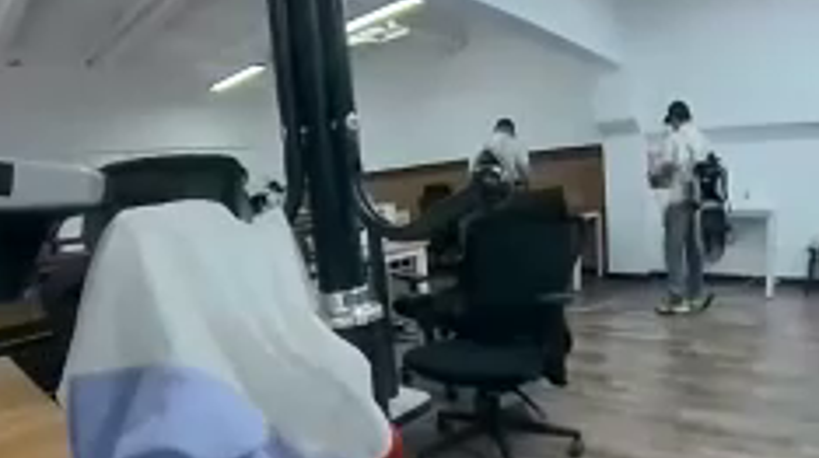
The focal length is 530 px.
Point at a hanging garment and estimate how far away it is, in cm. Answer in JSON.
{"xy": [194, 400], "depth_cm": 25.7}
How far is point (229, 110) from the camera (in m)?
6.086
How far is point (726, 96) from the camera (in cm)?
392.8
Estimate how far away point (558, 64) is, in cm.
489.8
